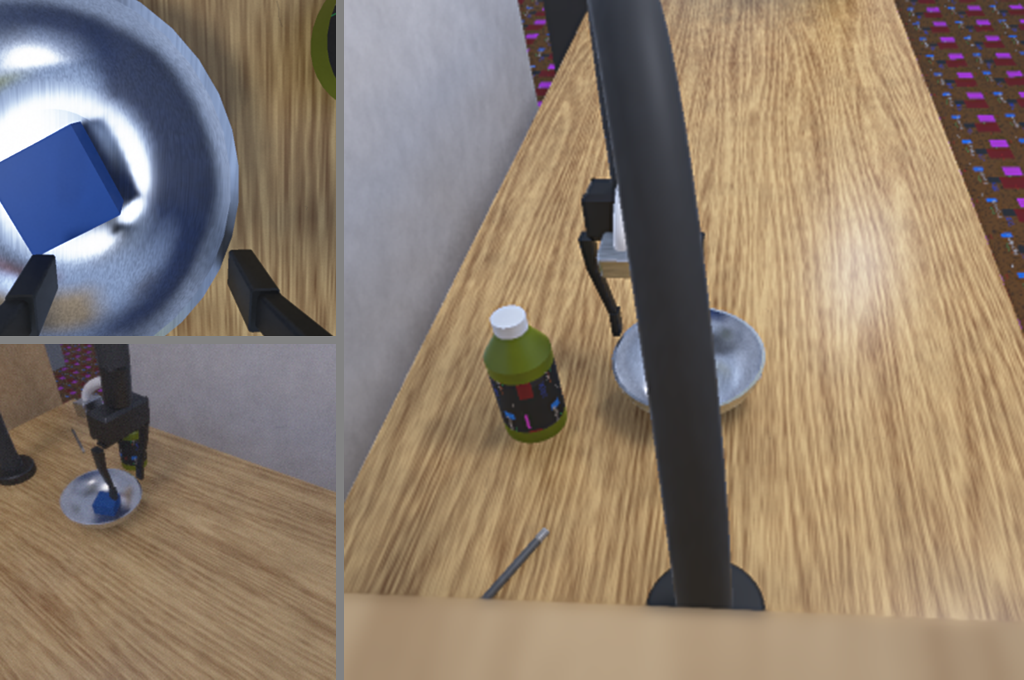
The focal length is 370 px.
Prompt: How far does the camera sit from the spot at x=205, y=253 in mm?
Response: 143 mm

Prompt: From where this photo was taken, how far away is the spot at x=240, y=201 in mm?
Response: 176 mm

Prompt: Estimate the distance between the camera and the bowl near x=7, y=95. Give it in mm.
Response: 157 mm

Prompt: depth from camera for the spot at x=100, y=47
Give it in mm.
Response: 145 mm

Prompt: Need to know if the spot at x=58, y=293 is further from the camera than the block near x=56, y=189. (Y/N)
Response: Y

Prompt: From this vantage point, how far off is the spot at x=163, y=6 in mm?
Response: 159 mm

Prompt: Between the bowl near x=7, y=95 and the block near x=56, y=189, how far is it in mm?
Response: 50 mm

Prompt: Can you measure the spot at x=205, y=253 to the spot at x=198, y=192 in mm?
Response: 25 mm

